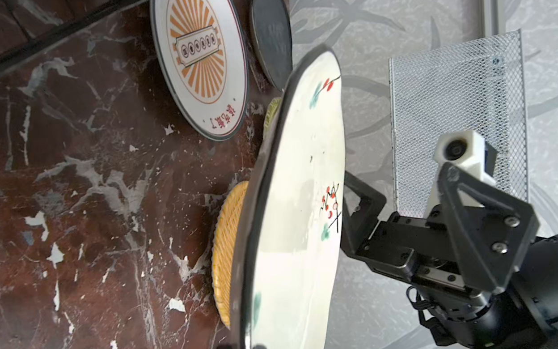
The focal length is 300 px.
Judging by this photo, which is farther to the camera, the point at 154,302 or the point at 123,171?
the point at 154,302

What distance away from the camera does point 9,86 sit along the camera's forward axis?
0.155 m

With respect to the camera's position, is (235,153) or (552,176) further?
(552,176)

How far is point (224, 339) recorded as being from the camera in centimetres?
35.3

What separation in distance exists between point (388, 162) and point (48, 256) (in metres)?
0.616

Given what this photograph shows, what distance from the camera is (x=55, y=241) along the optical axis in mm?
173

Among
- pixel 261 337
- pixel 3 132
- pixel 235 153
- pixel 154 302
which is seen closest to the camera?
pixel 261 337

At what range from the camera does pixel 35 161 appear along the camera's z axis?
166 mm

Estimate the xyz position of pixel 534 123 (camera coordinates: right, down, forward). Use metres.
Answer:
(0.447, -0.083, 0.592)

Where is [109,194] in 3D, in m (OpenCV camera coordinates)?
(-0.128, 0.014, 0.212)

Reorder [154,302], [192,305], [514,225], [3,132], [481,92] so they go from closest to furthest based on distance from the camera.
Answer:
[3,132], [514,225], [154,302], [192,305], [481,92]

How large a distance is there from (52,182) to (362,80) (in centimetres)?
62.9

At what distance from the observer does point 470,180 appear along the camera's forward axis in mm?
209

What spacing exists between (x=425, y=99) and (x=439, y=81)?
3.6cm

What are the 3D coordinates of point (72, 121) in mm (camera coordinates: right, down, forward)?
(-139, -33, 189)

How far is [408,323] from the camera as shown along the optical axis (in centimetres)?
63.2

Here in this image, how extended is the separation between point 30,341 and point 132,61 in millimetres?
200

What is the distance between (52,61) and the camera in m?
0.179

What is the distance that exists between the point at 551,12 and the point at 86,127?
751mm

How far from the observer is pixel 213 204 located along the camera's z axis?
0.347 m

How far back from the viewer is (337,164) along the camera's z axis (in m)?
0.210

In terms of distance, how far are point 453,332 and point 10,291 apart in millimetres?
359

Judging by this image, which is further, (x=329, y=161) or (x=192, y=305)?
(x=192, y=305)
